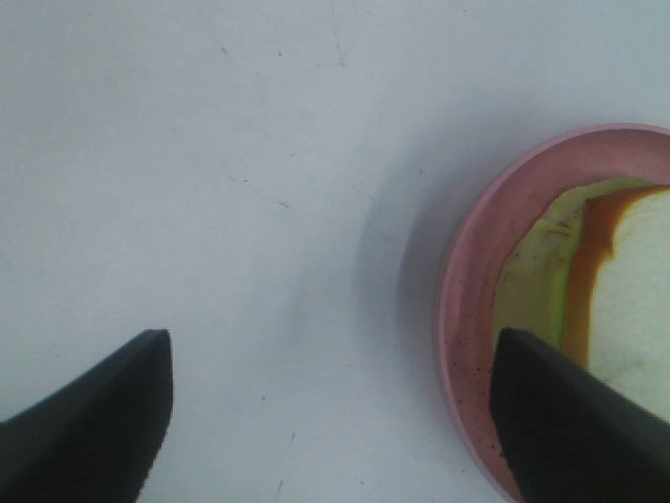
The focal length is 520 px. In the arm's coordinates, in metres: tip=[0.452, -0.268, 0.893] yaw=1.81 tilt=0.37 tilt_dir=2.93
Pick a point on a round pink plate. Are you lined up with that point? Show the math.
Round pink plate: pixel (599, 152)
Spot straight below the gripper: (278, 284)
Error right in the picture ≈ 0.164 m
Error up in the picture ≈ 0.069 m
Picture right, in the arm's axes = (cos(yaw), sin(yaw)) = (cos(1.81), sin(1.81)) = (-0.237, 0.972)
Picture up, in the arm's axes = (-sin(yaw), cos(yaw)) = (-0.972, -0.237)
Move = error right × picture right + error up × picture up = 0.164 × (-0.237, 0.972) + 0.069 × (-0.972, -0.237) = (-0.106, 0.143) m
Goal = tip + move = (0.452, -0.268) + (-0.106, 0.143) = (0.346, -0.125) m
Length of the move = √((-0.106)² + 0.143²) = 0.178 m
Lined up (within 0.02 m)? 0.178 ≥ 0.02, so no
